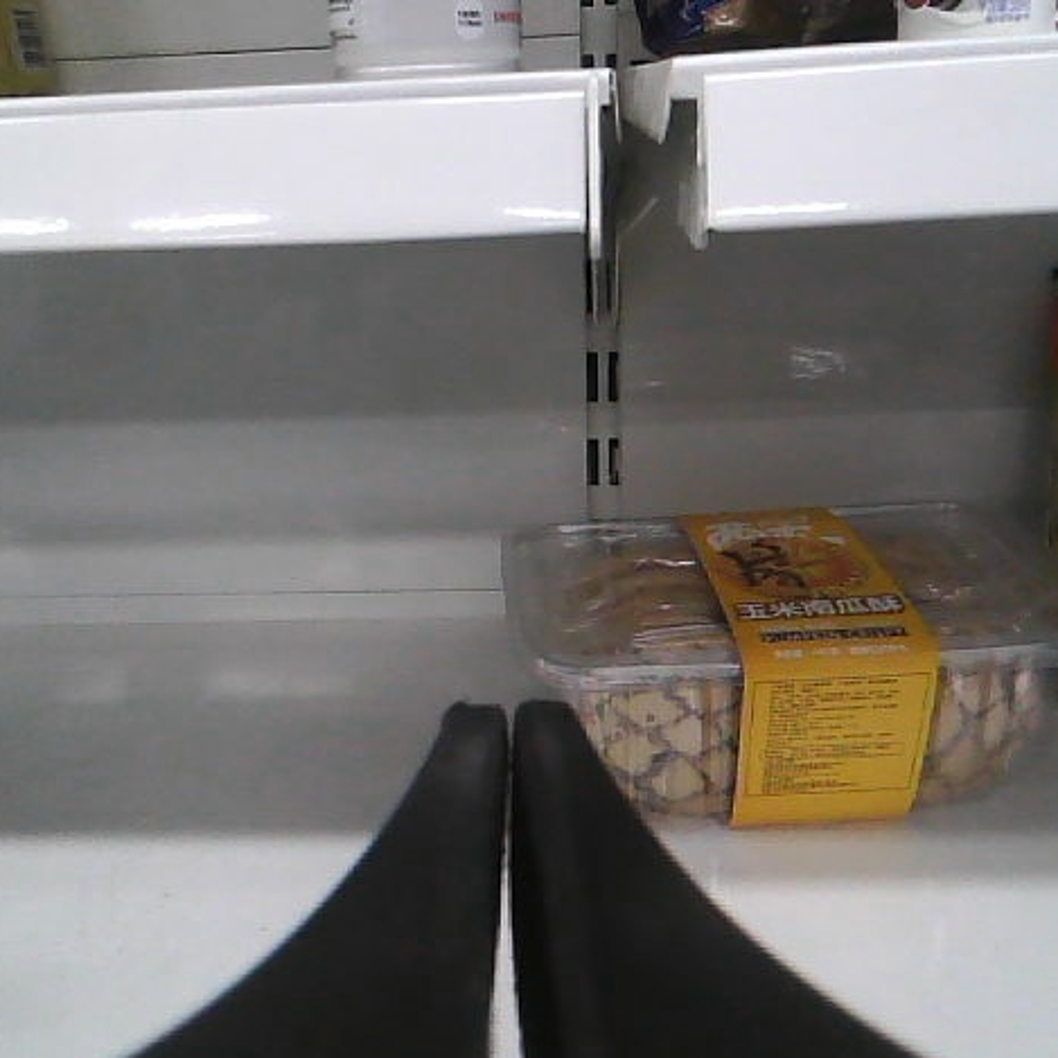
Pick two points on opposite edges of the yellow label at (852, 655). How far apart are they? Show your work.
Physical span ≈ 7.2 cm
Edges: (746, 673), (935, 642)
Span in the image = √((935 − 746)² + (673 − 642)²) = 192 px
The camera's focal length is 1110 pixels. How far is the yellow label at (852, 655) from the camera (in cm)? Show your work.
Distance = focal length × physical span ÷ span in the image = 1110 × 7.2 ÷ 192 = 41.6 cm
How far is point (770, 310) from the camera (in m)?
0.580
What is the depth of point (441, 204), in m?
0.244
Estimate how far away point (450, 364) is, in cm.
60.2
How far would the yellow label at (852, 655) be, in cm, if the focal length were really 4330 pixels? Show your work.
Distance = focal length × physical span ÷ span in the image = 4330 × 7.2 ÷ 192 = 162.4 cm
